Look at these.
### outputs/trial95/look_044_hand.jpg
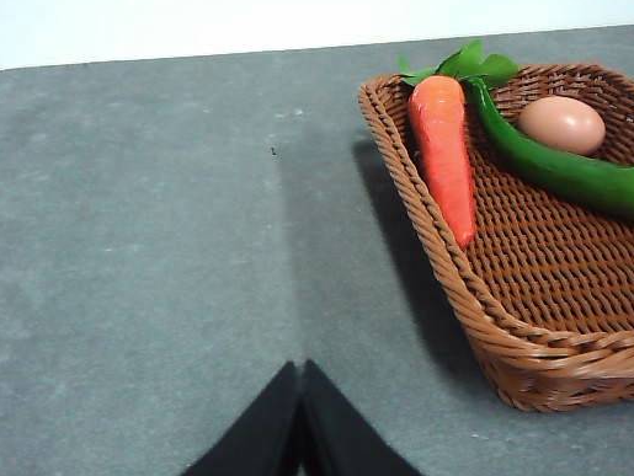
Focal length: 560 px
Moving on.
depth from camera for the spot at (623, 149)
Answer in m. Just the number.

0.396

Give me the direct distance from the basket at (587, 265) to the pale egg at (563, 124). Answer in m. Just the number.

0.126

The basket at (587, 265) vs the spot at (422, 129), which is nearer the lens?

basket at (587, 265)

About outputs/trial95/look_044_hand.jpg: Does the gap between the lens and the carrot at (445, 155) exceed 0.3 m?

yes

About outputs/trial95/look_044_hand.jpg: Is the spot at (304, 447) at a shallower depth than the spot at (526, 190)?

yes

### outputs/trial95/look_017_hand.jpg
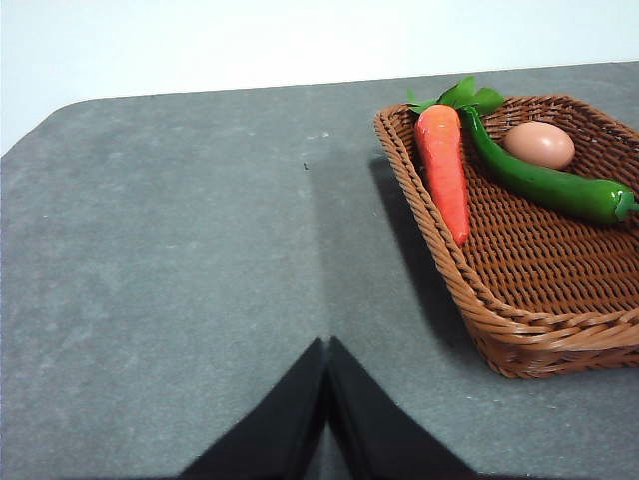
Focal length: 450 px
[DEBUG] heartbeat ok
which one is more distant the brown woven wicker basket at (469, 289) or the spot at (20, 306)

spot at (20, 306)

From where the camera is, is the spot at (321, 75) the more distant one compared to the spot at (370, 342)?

yes

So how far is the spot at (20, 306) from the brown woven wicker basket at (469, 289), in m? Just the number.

0.298

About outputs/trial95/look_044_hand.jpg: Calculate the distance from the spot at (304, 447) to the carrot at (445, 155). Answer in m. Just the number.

0.276

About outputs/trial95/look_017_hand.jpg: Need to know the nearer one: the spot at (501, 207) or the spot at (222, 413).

spot at (222, 413)

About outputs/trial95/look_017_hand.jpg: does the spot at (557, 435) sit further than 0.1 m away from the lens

yes

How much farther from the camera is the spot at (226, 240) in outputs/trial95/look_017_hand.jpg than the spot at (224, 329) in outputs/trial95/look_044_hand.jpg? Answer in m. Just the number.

0.072

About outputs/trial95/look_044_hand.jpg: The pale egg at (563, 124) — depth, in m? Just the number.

0.399

